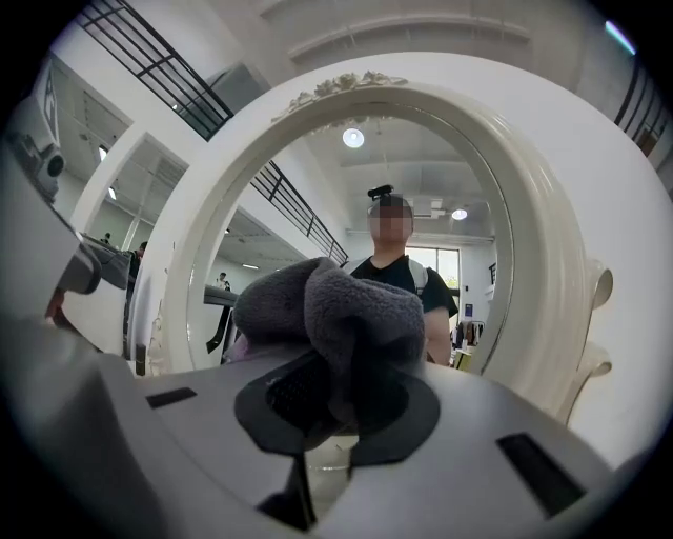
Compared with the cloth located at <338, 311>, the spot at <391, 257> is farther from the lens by 51.1 centimeters.
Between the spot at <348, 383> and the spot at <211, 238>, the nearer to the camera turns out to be the spot at <348, 383>.
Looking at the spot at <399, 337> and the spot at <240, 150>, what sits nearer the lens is the spot at <399, 337>.
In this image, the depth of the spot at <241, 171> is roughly 29.7 centimeters.
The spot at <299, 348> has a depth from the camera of 9.6 centimeters.
